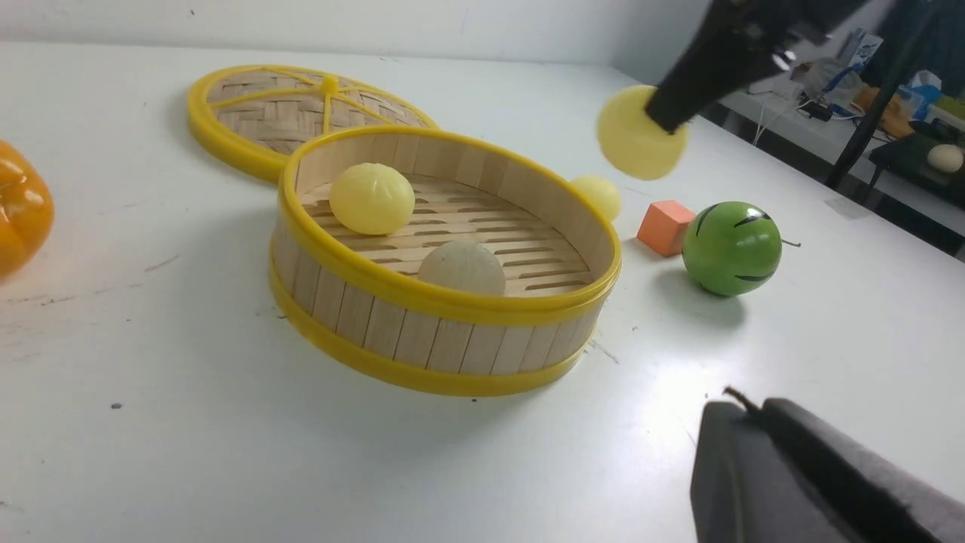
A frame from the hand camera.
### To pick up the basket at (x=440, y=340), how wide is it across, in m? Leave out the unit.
0.197

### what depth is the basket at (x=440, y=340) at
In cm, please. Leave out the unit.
36.4

